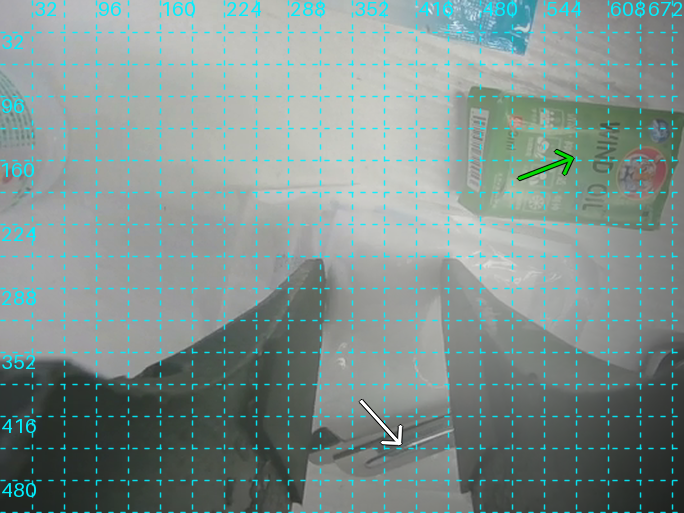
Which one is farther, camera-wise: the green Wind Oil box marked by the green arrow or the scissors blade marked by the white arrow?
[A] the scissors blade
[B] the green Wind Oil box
[A] the scissors blade
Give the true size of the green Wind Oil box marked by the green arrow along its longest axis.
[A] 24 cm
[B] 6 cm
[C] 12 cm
[B] 6 cm
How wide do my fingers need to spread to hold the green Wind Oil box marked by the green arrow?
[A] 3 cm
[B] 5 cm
[A] 3 cm
